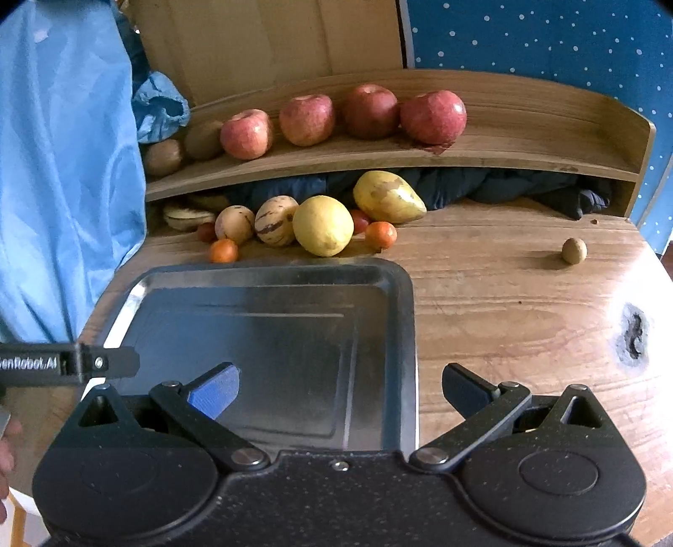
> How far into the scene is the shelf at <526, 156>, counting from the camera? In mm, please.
260
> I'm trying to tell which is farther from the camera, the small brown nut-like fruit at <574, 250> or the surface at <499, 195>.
surface at <499, 195>
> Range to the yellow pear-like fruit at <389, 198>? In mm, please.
282
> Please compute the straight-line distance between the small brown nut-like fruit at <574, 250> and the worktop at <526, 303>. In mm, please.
80
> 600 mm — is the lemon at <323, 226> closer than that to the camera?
Yes
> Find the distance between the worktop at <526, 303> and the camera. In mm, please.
230
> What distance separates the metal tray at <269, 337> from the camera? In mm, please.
256
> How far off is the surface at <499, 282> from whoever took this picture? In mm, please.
249
